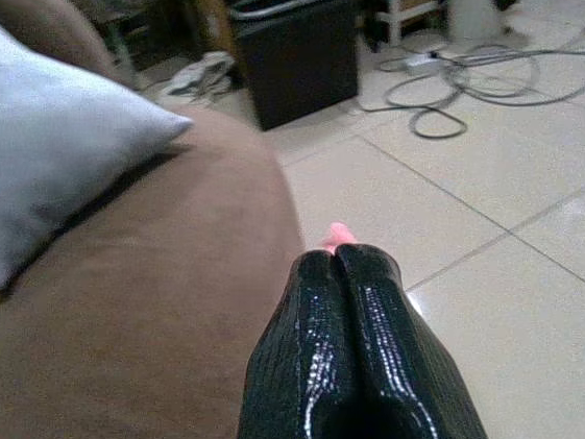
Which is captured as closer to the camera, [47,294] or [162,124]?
[47,294]

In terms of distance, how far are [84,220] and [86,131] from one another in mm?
90

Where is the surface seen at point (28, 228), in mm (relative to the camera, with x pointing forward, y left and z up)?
(402, 245, -9)

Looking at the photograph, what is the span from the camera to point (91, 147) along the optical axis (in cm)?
43.7

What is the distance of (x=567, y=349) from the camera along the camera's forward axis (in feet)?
2.229

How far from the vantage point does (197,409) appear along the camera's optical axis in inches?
12.22

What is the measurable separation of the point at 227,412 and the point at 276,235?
0.623 ft

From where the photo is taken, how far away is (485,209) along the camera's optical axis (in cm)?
95.2

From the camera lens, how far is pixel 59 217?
43.1 centimetres

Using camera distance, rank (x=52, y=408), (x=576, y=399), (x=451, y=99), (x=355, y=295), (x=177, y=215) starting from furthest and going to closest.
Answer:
1. (x=451, y=99)
2. (x=576, y=399)
3. (x=177, y=215)
4. (x=52, y=408)
5. (x=355, y=295)

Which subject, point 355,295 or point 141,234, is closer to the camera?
point 355,295

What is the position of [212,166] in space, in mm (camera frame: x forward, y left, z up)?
(518, 96, 63)

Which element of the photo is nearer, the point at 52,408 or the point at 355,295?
the point at 355,295

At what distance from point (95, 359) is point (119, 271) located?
84mm

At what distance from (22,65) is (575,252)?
0.943m

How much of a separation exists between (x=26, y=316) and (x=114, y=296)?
0.246ft

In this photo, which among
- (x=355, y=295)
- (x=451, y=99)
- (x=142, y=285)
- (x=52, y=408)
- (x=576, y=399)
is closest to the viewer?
(x=355, y=295)

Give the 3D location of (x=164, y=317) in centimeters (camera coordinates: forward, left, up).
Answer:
(35.0, 10.5, -8.0)

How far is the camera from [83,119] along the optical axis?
1.442 feet

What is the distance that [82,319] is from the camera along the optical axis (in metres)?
0.352

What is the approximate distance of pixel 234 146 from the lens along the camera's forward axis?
1.880 feet

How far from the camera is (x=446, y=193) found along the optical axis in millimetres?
1011

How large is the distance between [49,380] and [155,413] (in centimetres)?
8.6
